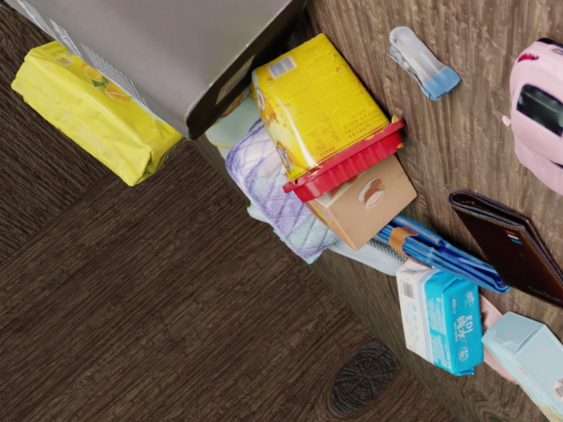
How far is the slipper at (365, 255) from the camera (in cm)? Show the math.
Edges: (251, 203), (401, 265)
True size parallel to the image plane: about 23.4 cm
Size in the image = sqrt((401 - 251)^2 + (265 - 203)^2) = 162 px
Focal length: about 630 px
Distance = focal length * true size / size in the image = 630 * 23.4 / 162 = 91.0 cm
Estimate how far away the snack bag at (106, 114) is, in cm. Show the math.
Edges: (25, 55), (162, 164)
True size parallel to the image plane: about 18.5 cm
Size in the image = sqrt((162 - 25)^2 + (164 - 55)^2) = 175 px
Distance = focal length * true size / size in the image = 630 * 18.5 / 175 = 66.6 cm
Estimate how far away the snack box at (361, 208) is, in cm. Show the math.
Edges: (326, 226), (409, 179)
True size parallel to the image plane: about 10.4 cm
Size in the image = sqrt((409 - 326)^2 + (226 - 179)^2) = 95 px
Distance = focal length * true size / size in the image = 630 * 10.4 / 95 = 69.0 cm
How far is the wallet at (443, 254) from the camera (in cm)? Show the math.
Edges: (386, 224), (506, 292)
True size parallel to the image plane: about 14.5 cm
Size in the image = sqrt((506 - 386)^2 + (292 - 224)^2) = 138 px
Distance = focal length * true size / size in the image = 630 * 14.5 / 138 = 66.2 cm
